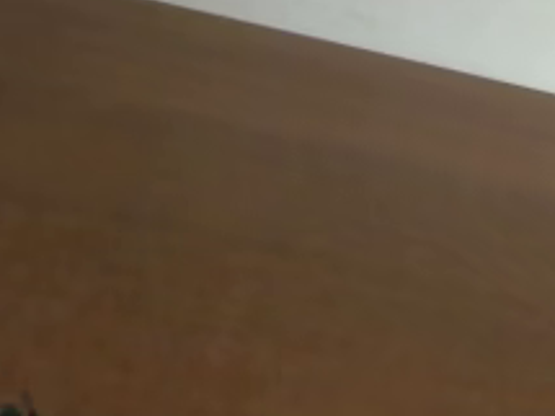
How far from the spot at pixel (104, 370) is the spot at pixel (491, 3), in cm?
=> 37.9 cm
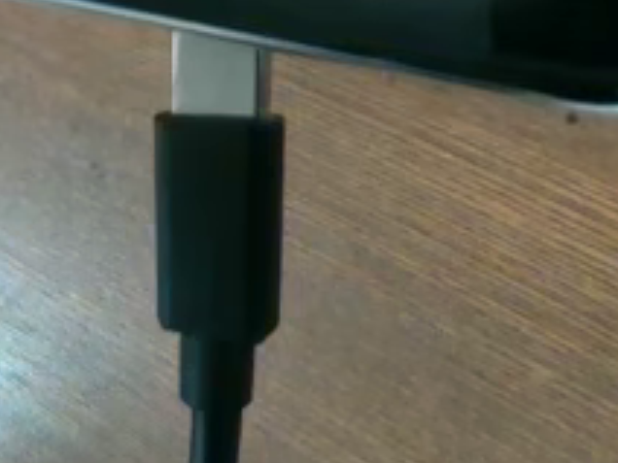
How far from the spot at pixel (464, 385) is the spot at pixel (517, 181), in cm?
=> 6.3 cm
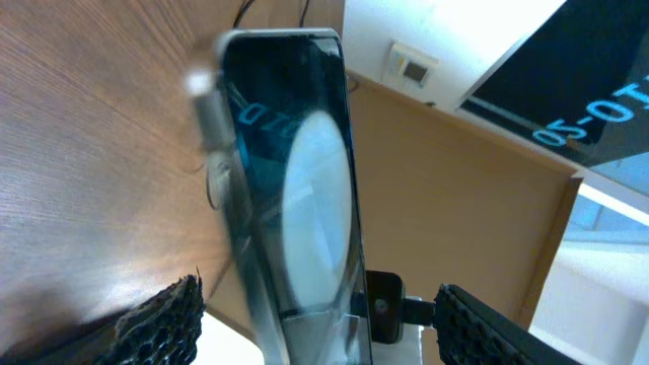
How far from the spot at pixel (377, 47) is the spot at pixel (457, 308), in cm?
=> 86.6 cm
